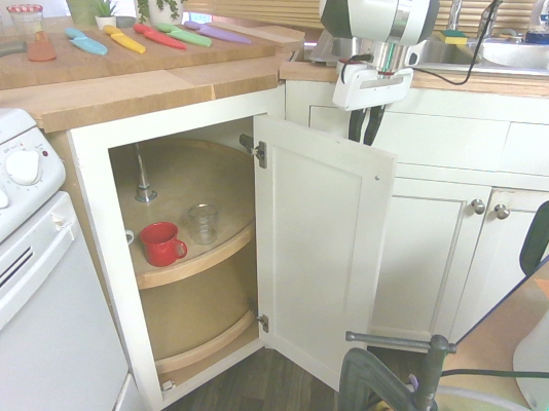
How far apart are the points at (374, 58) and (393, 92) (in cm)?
10.9
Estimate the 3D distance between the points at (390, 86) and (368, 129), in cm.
9.9
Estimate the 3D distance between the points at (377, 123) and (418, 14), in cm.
26.6
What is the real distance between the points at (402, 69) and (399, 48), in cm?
6.7
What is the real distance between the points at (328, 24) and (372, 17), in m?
0.07
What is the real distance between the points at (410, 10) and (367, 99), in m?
0.19
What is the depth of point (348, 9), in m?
0.58
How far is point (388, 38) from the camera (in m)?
0.61
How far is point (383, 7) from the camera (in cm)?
57.9
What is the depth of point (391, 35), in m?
0.61
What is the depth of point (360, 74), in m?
0.69
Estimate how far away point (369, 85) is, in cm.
72.6
